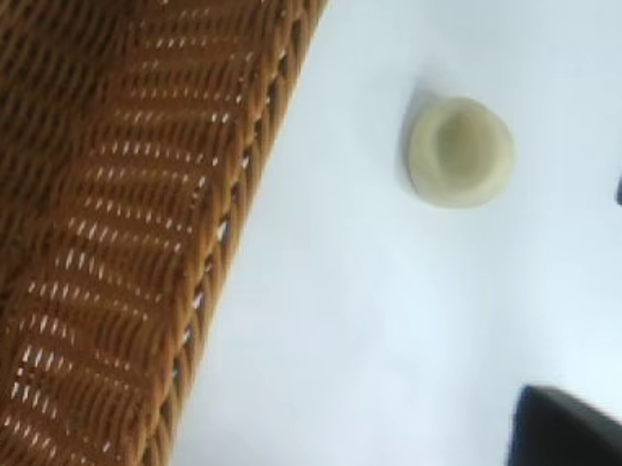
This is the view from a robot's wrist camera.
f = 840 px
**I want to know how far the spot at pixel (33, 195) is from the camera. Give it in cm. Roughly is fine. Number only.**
31

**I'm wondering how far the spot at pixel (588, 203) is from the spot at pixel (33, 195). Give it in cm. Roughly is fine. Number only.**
43

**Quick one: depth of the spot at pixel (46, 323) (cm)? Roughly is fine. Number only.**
29

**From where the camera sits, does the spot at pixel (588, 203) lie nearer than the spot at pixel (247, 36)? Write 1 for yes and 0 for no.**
0

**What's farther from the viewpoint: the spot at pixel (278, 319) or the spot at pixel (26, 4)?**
spot at pixel (278, 319)

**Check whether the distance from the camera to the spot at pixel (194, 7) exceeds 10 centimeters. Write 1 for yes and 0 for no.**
1

